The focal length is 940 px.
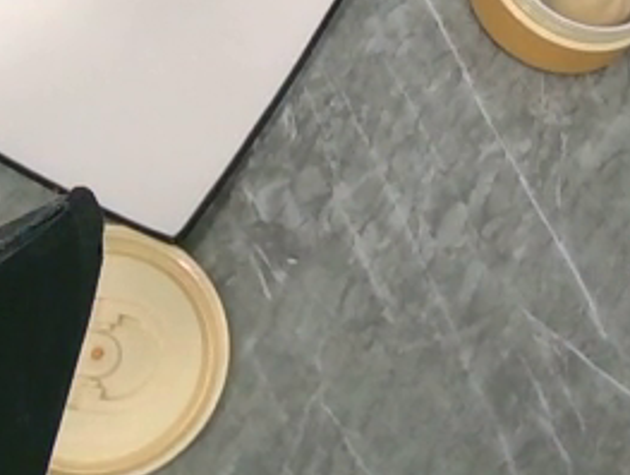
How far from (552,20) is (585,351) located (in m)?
0.18

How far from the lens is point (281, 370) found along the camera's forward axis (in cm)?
47.2

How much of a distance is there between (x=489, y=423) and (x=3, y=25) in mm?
318

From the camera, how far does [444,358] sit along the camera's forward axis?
0.49m

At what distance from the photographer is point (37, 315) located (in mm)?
131

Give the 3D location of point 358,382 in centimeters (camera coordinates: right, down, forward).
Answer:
(2.2, 7.0, 47.7)

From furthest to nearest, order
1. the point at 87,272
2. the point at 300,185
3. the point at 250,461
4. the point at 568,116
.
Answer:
the point at 568,116
the point at 300,185
the point at 250,461
the point at 87,272

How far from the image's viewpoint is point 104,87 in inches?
18.93

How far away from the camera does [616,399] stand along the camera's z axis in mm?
498

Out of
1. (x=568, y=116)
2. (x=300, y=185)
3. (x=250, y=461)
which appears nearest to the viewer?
(x=250, y=461)

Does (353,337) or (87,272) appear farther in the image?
(353,337)

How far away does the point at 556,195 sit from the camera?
1.721 feet

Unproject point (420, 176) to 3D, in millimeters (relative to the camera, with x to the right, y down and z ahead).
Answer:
(58, -34, 513)

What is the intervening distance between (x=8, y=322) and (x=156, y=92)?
1.229 ft

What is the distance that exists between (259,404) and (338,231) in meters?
0.10

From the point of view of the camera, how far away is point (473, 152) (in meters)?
0.52

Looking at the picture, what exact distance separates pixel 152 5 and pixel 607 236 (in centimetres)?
28.2

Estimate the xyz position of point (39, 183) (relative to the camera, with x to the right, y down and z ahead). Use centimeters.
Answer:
(-13.1, -2.7, 46.3)

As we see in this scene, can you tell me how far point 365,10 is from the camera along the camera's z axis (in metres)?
0.54

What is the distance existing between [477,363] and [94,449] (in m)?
0.19

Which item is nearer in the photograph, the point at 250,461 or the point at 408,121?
the point at 250,461

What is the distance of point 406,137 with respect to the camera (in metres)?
0.52
